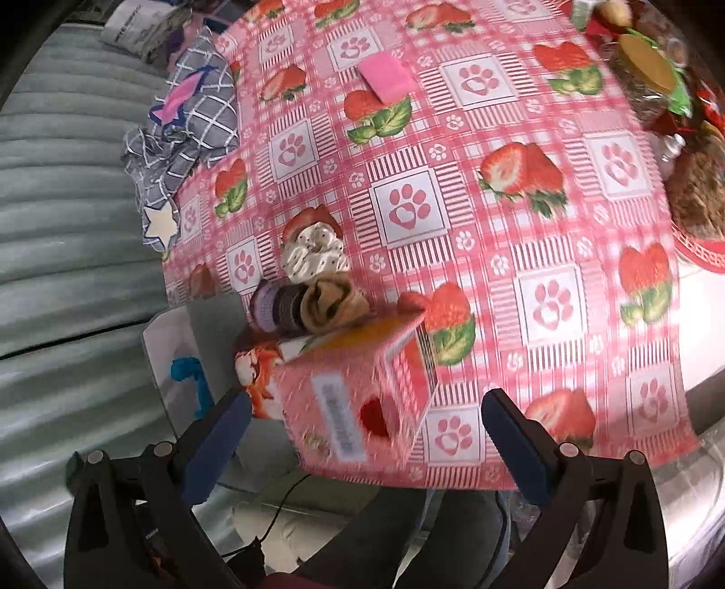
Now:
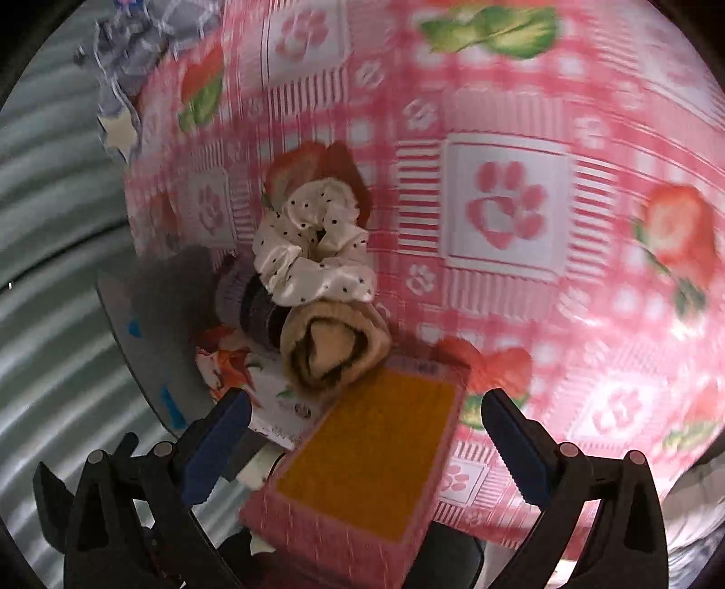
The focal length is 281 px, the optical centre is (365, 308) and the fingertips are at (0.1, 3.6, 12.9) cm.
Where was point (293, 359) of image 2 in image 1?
[309, 307]
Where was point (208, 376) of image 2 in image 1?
[245, 373]
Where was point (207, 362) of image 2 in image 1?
[245, 360]
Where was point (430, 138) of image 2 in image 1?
[364, 189]
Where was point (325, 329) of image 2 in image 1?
[325, 284]
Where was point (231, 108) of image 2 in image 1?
[255, 198]
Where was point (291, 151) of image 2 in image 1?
[296, 216]
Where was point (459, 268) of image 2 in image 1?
[394, 248]
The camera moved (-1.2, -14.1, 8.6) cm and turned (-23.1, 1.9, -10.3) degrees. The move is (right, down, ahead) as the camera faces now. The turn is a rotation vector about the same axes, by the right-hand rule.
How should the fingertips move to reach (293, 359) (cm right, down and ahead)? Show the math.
Same point in image 1: (309, 307)
Lens distortion: small
With the camera's turn undone = (309, 307) rotated by (23.1, -1.9, 10.3) degrees = (305, 175)
Parallax in y = 175 - 359 = -184 px
Pixels from centre = 175 - 308 = -133 px
Depth = (focal length * move down - pixels from centre * move ahead) / parallax = (281 * (-14.1) - (-133) * 8.6) / (-184) = (-3962.1 - (-1143.8)) / (-184) = -2818.3 / (-184) = 15.3 cm
Right of the camera ≈ -4.1 cm
Down from the camera ≈ 2.8 cm
Offset = (right, down, depth) - fingertips = (-4.1, 2.8, 15.3) - (0.1, 3.6, 12.9) = (-4.2, -0.8, 2.4) cm
If I closed now, would that point be between the fingertips? no
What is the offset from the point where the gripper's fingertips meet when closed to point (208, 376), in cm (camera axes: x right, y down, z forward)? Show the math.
Same point in image 1: (245, 373)
Lens distortion: noticeable, but triangulation still works here
With the camera's turn undone = (245, 373) rotated by (23.1, -1.9, 10.3) degrees = (234, 235)
Parallax in y = 235 - 376 = -141 px
Pixels from centre = 235 - 308 = -73 px
Depth = (focal length * move down - pixels from centre * move ahead) / parallax = (281 * (-14.1) - (-73) * 8.6) / (-141) = (-3962.1 - (-627.8)) / (-141) = -3334.3 / (-141) = 23.6 cm
Right of the camera ≈ -15.3 cm
Down from the camera ≈ 6.5 cm
Offset = (right, down, depth) - fingertips = (-15.3, 6.5, 23.6) - (0.1, 3.6, 12.9) = (-15.4, 2.9, 10.7) cm
If I closed now, would that point be between the fingertips? no
